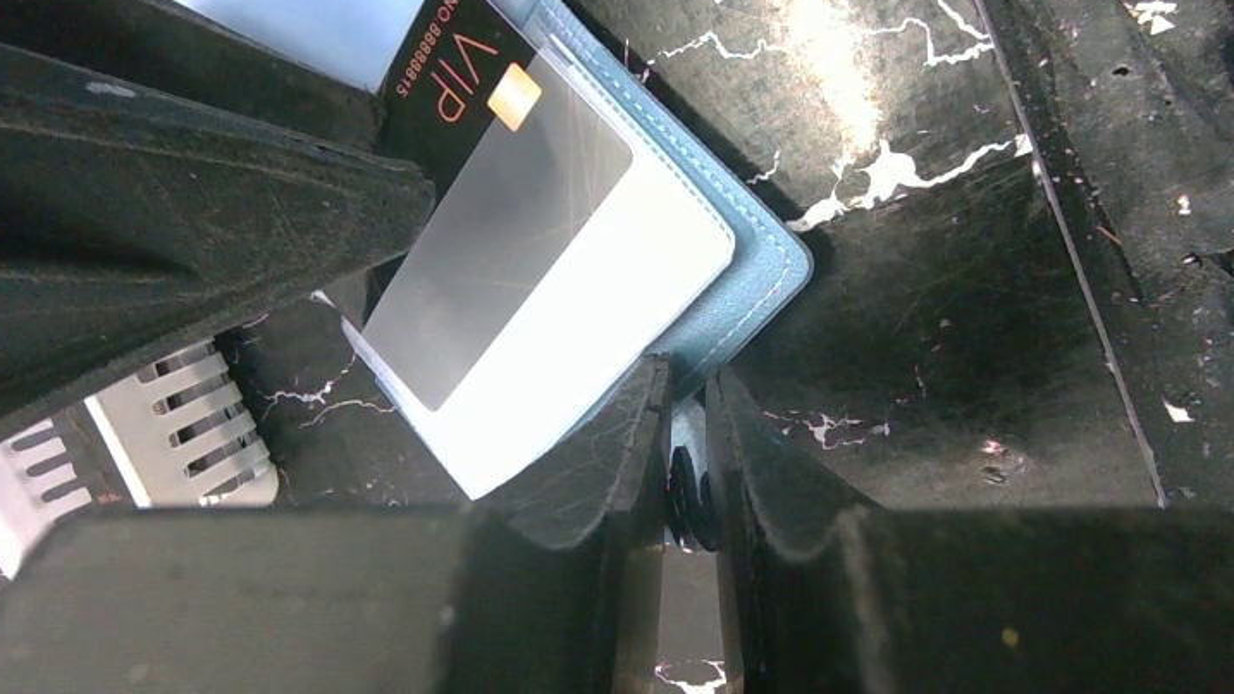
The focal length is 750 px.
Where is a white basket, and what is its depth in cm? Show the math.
Position in the image: (176, 422)
Edge pixels: (122, 477), (251, 414)
Apparent span = sqrt((251 - 122)^2 + (477 - 414)^2) = 144 px
True span: about 3.9 cm
Distance = focal length * true span / apparent span = 750 * 3.9 / 144 = 20.3 cm
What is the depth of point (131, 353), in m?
0.11
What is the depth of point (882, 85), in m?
0.13
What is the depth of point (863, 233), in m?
0.14
